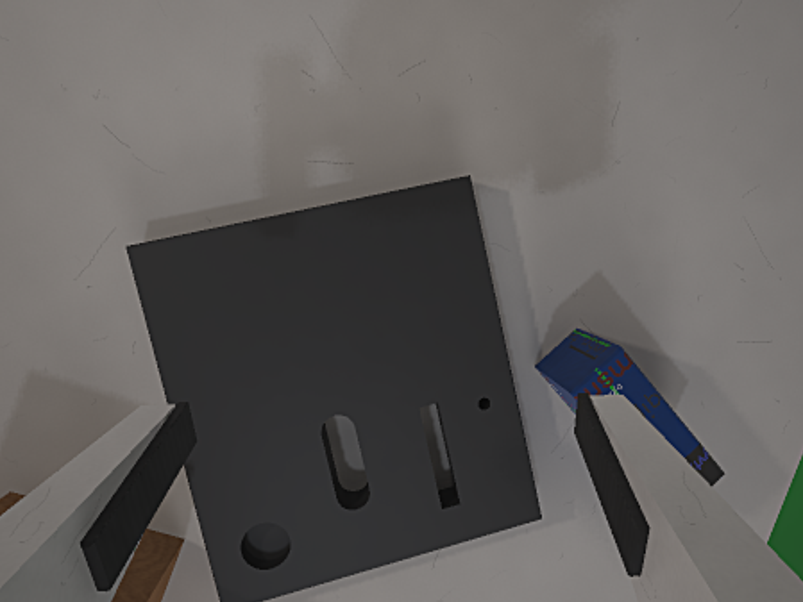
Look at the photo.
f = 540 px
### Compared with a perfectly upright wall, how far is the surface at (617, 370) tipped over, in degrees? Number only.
90

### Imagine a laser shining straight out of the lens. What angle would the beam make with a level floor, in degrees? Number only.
82

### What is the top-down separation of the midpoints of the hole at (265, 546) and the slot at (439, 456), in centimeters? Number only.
6.6

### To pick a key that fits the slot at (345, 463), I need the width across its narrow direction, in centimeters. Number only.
1.2

